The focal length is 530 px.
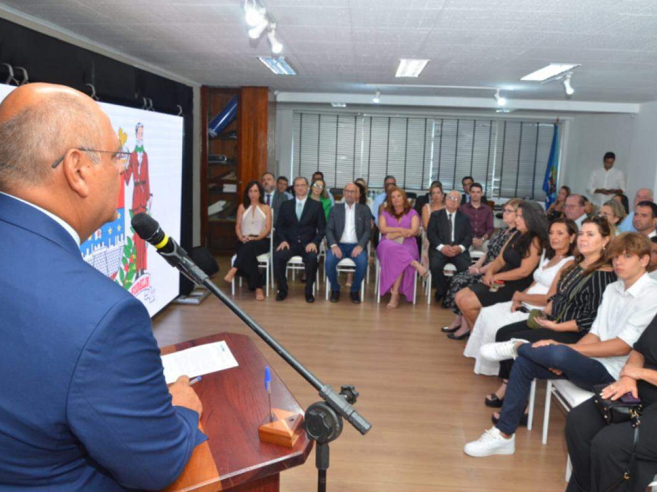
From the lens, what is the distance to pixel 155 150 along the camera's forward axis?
179 inches

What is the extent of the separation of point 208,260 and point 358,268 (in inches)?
65.4

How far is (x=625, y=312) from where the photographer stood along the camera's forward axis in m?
2.75

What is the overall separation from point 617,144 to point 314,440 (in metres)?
9.82

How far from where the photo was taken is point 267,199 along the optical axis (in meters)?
7.24

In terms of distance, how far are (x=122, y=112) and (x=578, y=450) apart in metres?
3.56

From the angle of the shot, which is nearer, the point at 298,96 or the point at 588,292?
the point at 588,292

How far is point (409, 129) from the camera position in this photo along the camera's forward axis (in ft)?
37.6

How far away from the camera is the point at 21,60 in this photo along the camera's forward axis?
2870 millimetres

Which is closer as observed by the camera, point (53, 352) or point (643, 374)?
point (53, 352)

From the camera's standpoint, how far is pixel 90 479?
95cm

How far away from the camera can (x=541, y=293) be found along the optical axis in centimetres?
394

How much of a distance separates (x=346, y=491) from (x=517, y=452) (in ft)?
3.49

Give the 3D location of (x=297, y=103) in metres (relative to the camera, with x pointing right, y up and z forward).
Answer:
(-0.52, 2.43, 9.03)

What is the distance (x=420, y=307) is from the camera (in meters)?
5.95

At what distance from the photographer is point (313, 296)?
6.07 m

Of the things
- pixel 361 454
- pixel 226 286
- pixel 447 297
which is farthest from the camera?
pixel 226 286

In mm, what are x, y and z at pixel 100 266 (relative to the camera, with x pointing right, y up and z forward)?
(-1536, -139, 3580)

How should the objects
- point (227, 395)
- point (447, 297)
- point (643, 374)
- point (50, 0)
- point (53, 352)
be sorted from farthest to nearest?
point (447, 297) → point (50, 0) → point (643, 374) → point (227, 395) → point (53, 352)

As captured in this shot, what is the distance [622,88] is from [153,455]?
7.39 m

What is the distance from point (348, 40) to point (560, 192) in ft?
18.6

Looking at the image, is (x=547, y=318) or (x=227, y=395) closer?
(x=227, y=395)

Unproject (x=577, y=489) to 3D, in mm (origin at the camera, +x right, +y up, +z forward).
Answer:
(1123, -1099, 2408)
